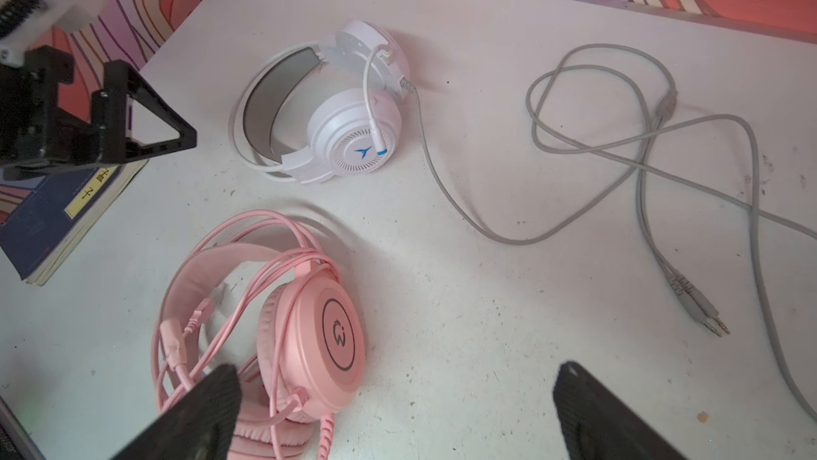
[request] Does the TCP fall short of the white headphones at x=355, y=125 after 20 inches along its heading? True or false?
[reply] False.
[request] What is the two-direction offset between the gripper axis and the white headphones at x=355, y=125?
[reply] Left: 1.4 inches, up: 0.1 inches.
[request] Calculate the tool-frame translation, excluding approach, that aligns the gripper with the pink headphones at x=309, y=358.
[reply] Left: 2.2 inches, down: 4.2 inches.
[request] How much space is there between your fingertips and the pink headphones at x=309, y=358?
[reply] 5.9 inches.
